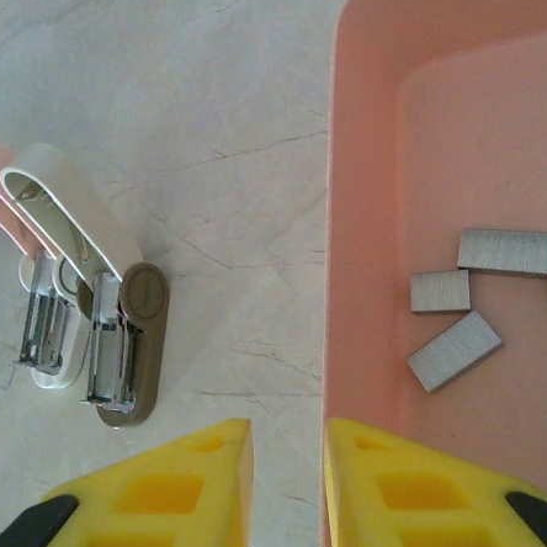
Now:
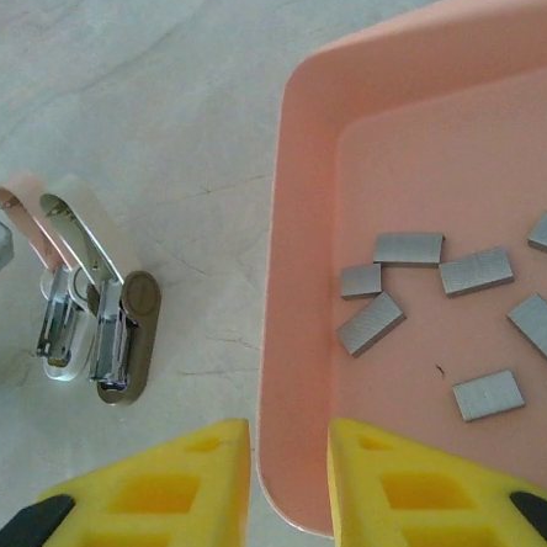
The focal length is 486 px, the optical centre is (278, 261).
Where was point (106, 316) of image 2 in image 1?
[102, 318]
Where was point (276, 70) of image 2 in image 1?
out of view
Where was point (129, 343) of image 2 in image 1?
[133, 352]
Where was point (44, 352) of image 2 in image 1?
[31, 357]
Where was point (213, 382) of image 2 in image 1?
[241, 407]
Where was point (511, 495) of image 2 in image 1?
on the gripper
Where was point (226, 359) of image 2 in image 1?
[256, 379]
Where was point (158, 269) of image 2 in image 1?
[163, 256]
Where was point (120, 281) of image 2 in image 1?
[117, 278]
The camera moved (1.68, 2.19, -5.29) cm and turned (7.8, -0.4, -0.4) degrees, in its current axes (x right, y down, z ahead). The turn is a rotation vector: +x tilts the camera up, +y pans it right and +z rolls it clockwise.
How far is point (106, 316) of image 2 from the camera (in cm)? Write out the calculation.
Match in image 1: (102, 318)
Lens distortion: small
With the camera's turn undone = (102, 318) rotated by (-7.8, 0.4, 0.4) degrees = (101, 385)
Parallax in y = 385 - 316 = 69 px
Pixels from centre = 385 - 261 = 124 px
Depth = (focal length * move down - pixels from centre * move ahead) / parallax = (486 * 2.19 - 124 * (-5.29)) / 69 = (1064.34 - (-655.96)) / 69 = 1720.3 / 69 = 24.9 cm
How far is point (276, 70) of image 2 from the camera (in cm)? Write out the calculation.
Match in image 1: out of view, so can't triangulate
Depth ≈ 27.5 cm
